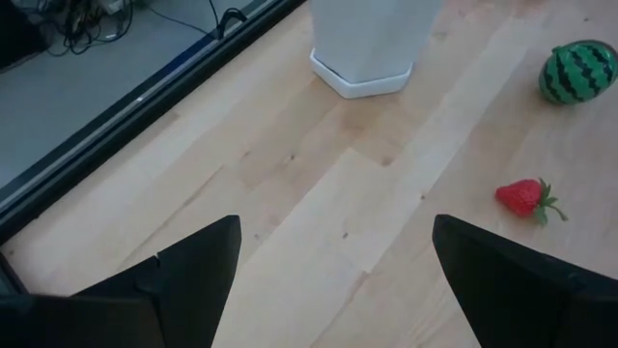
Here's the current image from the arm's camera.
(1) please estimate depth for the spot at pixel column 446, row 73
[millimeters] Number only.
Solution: 383
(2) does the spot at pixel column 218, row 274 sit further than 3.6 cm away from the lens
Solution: yes
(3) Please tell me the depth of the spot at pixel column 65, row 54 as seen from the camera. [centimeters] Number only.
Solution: 186.6
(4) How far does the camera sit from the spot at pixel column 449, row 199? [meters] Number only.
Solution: 0.303
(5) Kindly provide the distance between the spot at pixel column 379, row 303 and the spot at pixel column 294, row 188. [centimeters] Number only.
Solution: 13.2
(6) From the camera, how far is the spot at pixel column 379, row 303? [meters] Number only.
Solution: 0.263
